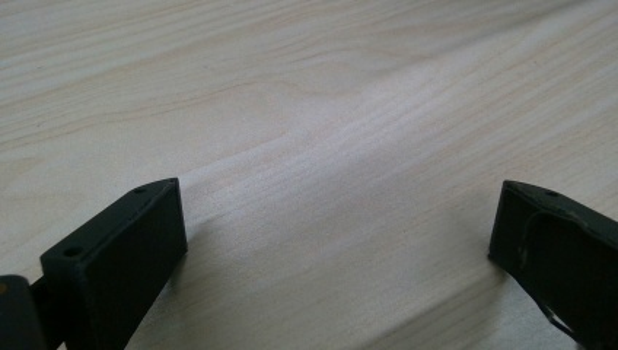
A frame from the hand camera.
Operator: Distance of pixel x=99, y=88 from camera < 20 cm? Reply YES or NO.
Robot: YES
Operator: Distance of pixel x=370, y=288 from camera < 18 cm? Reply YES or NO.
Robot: YES
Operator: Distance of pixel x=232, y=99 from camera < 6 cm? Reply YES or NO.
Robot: NO
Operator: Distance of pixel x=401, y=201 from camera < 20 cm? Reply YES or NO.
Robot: YES
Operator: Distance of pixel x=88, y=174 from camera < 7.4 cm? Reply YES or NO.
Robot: NO
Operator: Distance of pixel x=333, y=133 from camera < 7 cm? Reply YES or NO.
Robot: NO
